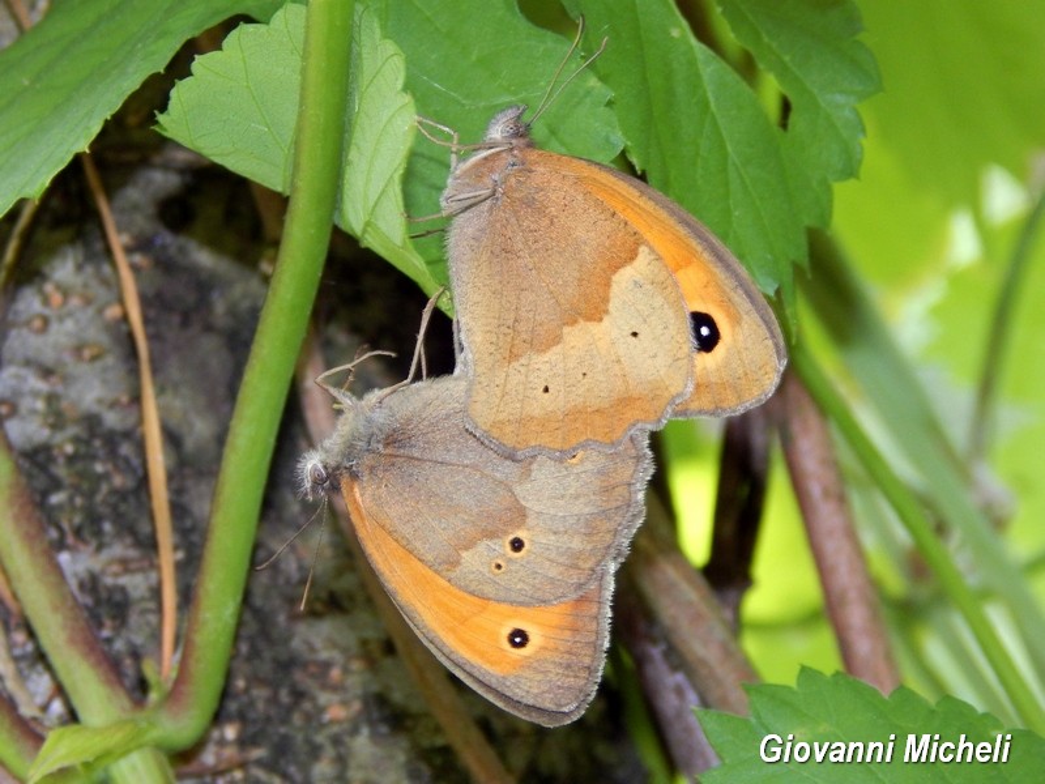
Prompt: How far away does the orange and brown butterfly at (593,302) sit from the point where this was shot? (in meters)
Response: 0.118

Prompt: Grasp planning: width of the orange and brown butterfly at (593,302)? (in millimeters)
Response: 25

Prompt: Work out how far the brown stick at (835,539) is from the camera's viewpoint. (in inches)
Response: 5.8

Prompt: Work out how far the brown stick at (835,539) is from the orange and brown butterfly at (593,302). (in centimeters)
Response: 4.2

